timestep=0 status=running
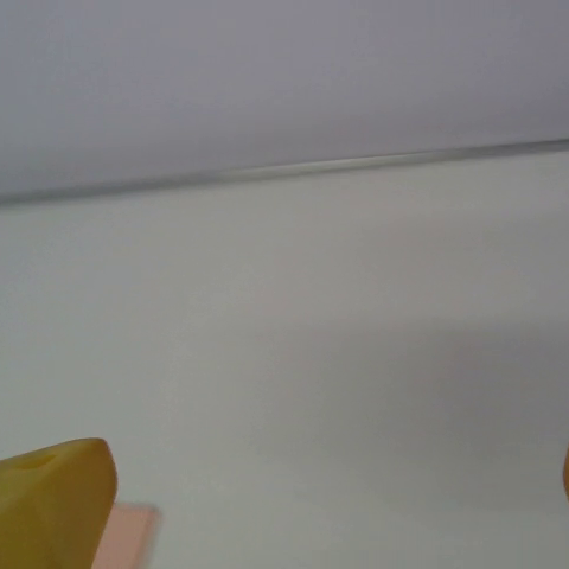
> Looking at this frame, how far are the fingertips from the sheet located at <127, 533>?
~22 centimeters.
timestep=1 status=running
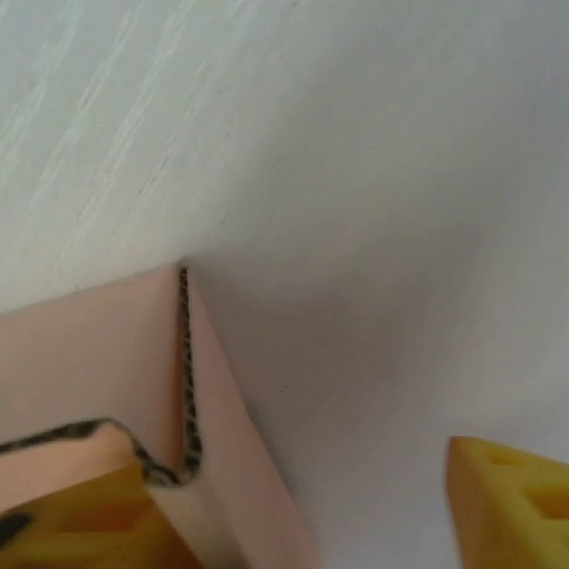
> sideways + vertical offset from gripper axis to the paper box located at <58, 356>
Left by 3 centimeters, then up by 4 centimeters.
